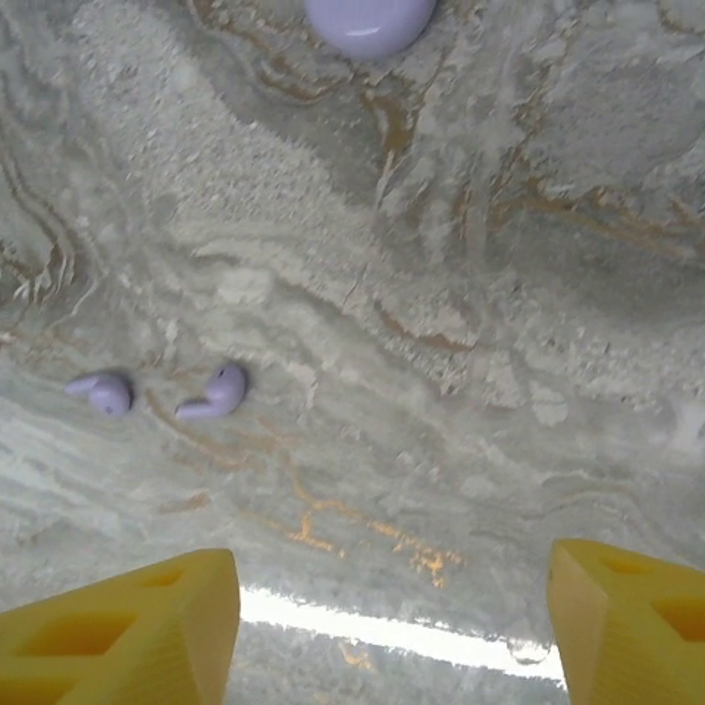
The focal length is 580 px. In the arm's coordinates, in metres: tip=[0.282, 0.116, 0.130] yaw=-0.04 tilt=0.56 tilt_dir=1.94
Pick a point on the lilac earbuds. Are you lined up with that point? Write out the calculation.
Lilac earbuds: at (215, 392)
Spot straight below the gripper: (469, 471)
Gap right in the picture ≈ -0.095 m
Gap up in the picture ≈ 0.030 m
Picture right, in the arm's axes = (cos(yaw), sin(yaw)) = (cos(-0.04), sin(-0.04)) = (0.999, -0.040)
Picture up, in the arm's axes = (-sin(yaw), cos(yaw)) = (0.040, 0.999)
Move = gap right · picture right + gap up · picture up = -0.095 · (0.999, -0.040) + 0.030 · (0.040, 0.999) = (-0.094, 0.034) m
New position = tip + move = (0.282, 0.116) + (-0.094, 0.034) = (0.188, 0.150) m
Length of the move = √((-0.094)² + 0.034²) = 0.100 m
Lined up (within 0.02 m)? 0.100 ≥ 0.02, so no
